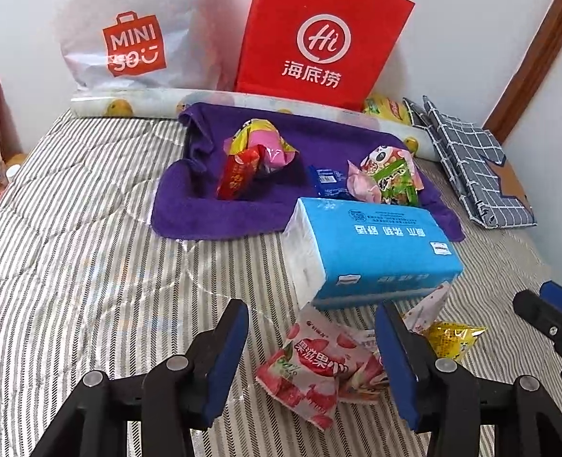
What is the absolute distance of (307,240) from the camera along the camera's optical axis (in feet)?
0.779

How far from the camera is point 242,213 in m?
0.261

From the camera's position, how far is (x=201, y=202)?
250mm

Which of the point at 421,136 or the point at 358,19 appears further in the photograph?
the point at 421,136

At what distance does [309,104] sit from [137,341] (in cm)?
40.0

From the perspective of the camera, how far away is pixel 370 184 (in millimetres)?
331

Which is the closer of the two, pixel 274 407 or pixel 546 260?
pixel 274 407

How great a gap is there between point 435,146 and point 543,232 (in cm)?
38.1

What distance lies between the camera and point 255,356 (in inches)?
8.10

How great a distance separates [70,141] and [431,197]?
0.506 meters

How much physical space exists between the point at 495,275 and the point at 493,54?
22.16 inches

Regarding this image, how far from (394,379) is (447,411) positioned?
0.029 metres

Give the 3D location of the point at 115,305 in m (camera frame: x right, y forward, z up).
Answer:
(-0.133, 0.204, -0.060)

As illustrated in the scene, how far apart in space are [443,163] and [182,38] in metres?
0.491

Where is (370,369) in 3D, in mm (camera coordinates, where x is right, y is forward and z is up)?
(59, 178, -96)

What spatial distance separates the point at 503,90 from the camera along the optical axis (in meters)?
0.572

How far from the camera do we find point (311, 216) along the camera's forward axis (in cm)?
24.2

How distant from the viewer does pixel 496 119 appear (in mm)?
619

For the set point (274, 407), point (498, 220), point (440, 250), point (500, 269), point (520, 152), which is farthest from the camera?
point (520, 152)

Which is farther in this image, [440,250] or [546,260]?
[546,260]

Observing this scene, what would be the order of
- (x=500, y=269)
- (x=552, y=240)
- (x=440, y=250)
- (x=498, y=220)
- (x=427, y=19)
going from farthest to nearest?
(x=552, y=240) > (x=427, y=19) > (x=498, y=220) > (x=500, y=269) > (x=440, y=250)

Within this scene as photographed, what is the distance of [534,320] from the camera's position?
0.128 meters

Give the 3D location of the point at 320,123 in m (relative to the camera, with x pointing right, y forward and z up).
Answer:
(0.059, 0.435, 0.162)
